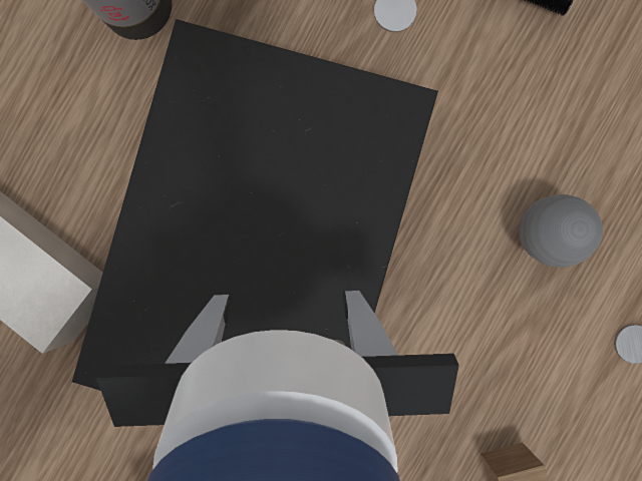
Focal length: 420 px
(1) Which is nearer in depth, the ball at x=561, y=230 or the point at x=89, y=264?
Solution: the ball at x=561, y=230
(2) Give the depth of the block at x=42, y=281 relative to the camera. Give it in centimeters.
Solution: 23.0 cm
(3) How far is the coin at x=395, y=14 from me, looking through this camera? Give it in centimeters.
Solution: 25.2 cm
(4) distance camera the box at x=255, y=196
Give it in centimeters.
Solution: 22.3 cm
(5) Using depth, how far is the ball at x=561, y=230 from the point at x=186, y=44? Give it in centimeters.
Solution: 21.8 cm
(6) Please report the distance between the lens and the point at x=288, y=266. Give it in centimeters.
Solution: 22.3 cm
